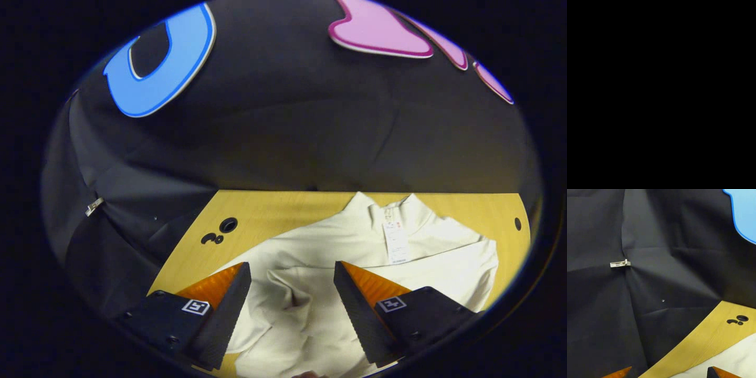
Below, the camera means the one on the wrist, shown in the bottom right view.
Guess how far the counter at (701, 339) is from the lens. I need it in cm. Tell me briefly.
Relative to the camera, the counter at (701, 339) sits at a depth of 40.2 cm.
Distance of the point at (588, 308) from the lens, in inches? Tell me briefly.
From the viewpoint of this photo, the point at (588, 308) is 20.8 in away.
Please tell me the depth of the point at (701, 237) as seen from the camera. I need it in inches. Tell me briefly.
The point at (701, 237) appears at a camera distance of 22.5 in.
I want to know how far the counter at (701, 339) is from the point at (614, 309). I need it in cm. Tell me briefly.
distance from the counter at (701, 339) to the point at (614, 309) is roughly 39.8 cm
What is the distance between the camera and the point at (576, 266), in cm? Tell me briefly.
Along the camera's viewing axis, the point at (576, 266) is 48.2 cm out.
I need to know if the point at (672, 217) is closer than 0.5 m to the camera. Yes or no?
No
